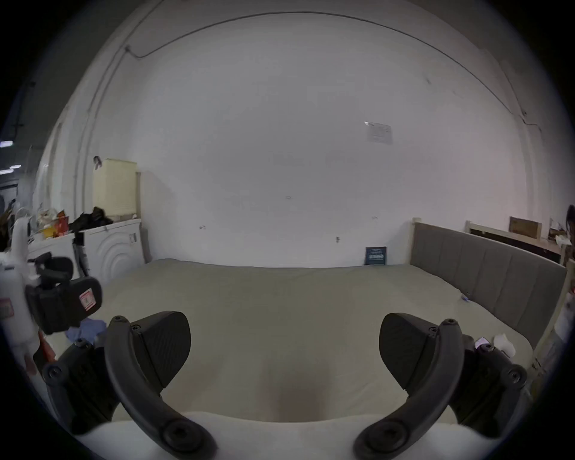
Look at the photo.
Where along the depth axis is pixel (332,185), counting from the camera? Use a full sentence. From the lens, pixel (332,185) is about 108.6 cm away.
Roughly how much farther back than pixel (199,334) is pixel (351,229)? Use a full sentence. How much farther pixel (351,229) is than pixel (199,334) from the camera: 66.7 cm.
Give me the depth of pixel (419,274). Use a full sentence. In this image, the depth of pixel (419,274) is roughly 79.7 cm.
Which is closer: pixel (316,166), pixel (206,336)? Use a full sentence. Checking pixel (316,166) against pixel (206,336), the one with less depth is pixel (206,336).
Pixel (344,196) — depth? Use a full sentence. The range from the camera to pixel (344,196) is 109.6 cm.
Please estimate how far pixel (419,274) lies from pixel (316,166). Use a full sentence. Pixel (316,166) lies at a distance from pixel (419,274) of about 94.6 cm.
